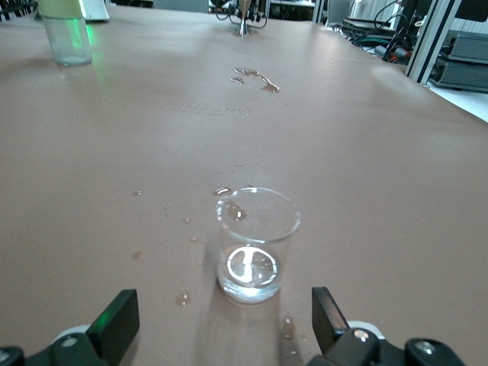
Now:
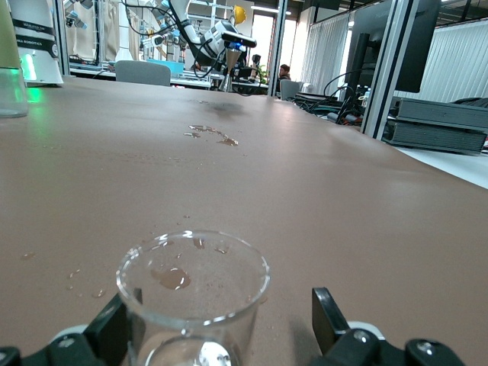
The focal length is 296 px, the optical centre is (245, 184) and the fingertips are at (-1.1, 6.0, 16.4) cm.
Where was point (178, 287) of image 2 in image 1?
[238, 218]
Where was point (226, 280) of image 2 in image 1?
[271, 218]
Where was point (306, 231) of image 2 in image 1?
[335, 181]
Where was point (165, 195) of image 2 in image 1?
[220, 145]
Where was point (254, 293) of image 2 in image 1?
[289, 228]
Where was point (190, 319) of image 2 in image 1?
[249, 238]
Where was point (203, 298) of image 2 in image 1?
[255, 227]
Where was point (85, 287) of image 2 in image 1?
[177, 216]
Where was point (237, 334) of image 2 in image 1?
[279, 250]
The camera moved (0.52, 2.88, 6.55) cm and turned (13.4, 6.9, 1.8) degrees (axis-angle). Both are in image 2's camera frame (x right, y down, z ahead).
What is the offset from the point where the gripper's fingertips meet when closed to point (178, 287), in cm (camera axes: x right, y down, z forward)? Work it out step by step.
Match in image 1: (238, 218)
Lens distortion: small
Corrected for the turn = (238, 218) rotated by (-13.4, -6.9, -1.8) degrees = (203, 293)
Disparity in x = 203 - 178 = 25 px
Pixels from centre = 203 - 245 = -42 px
Depth = (focal length * move right - pixels from centre * move ahead) / disparity = (296 * 0.52 - (-42) * 6.55) / 25 = (153.92 - (-275.1)) / 25 = 429.02 / 25 = 17.2 cm
Right of the camera = (x - centre x) * depth / focal length = (178 - 245) * 17.2 / 296 = -3.9 cm
Down from the camera = (y - centre y) * depth / focal length = (287 - 184) * 17.2 / 296 = 6.0 cm
Offset = (right, down, depth) - fingertips = (-3.9, 6.0, 17.2) - (-1.1, 6.0, 16.4) = (-2.8, 0.0, 0.8) cm
Would the fingertips close on that exact spot? maybe
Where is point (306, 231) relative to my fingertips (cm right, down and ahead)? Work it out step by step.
Match in image 1: (335, 181)
Lens distortion: small
Corrected for the turn = (335, 181) rotated by (-13.4, -6.9, -1.8) degrees = (300, 248)
Disparity in y = 248 - 231 = 17 px
Pixels from centre = 248 - 184 = 64 px
Depth = (focal length * move down - pixels from centre * move ahead) / disparity = (296 * 2.88 - 64 * 6.55) / 17 = (852.48 - 419.2) / 17 = 433.28 / 17 = 25.5 cm
Right of the camera = (x - centre x) * depth / focal length = (306 - 245) * 25.5 / 296 = 5.3 cm
Down from the camera = (y - centre y) * depth / focal length = (231 - 184) * 25.5 / 296 = 4.0 cm
Offset = (right, down, depth) - fingertips = (5.3, 4.0, 25.5) - (-1.1, 6.0, 16.4) = (6.4, -2.0, 9.1) cm
Would the fingertips close on that exact spot? no
